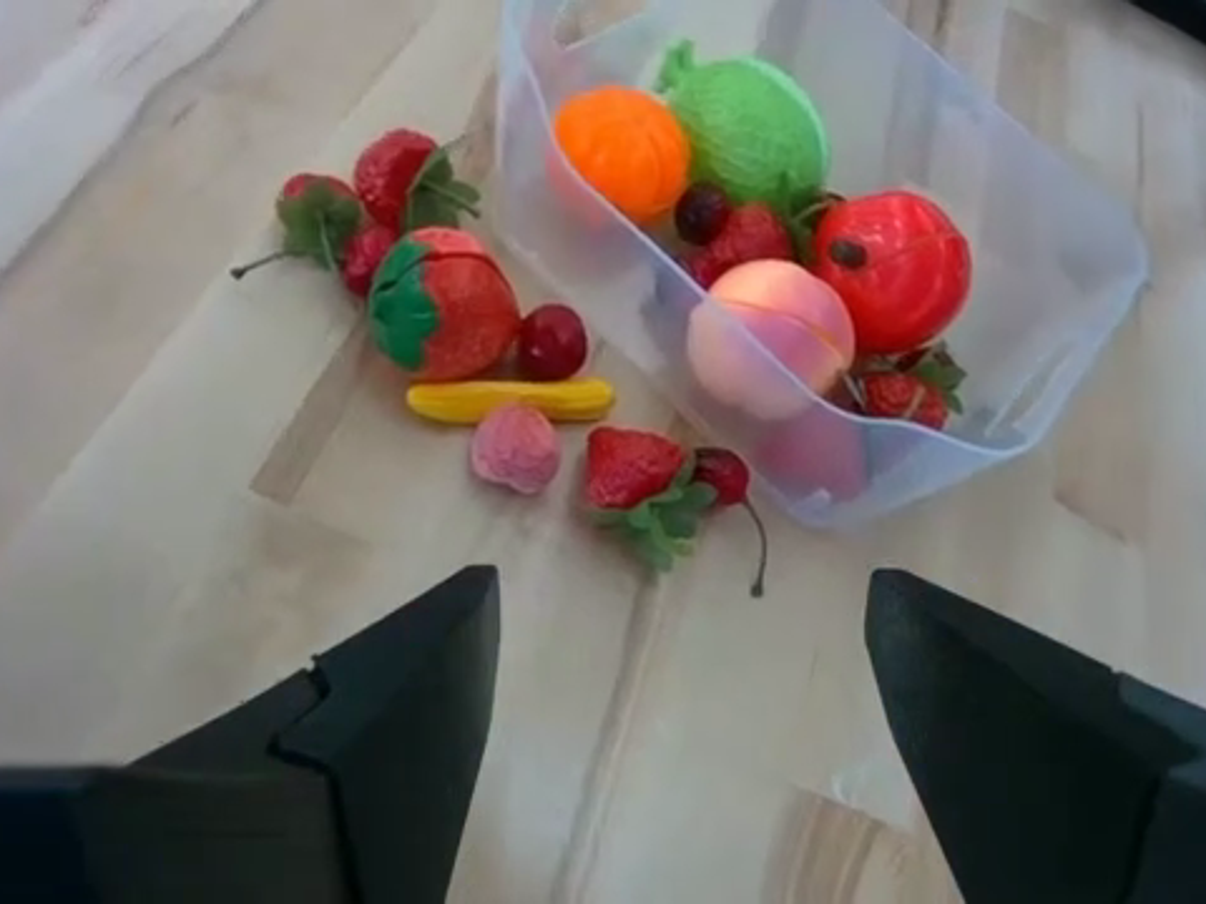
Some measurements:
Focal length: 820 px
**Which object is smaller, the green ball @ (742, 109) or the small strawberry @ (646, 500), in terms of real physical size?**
The small strawberry

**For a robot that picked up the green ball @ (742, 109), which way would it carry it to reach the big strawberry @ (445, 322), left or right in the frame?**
Left

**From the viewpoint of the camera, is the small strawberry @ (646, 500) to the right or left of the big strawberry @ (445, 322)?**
Right

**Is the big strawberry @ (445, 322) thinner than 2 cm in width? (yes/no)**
No

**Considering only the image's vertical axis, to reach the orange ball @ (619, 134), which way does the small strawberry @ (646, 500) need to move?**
Up

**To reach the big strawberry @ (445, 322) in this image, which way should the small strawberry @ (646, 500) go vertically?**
Up

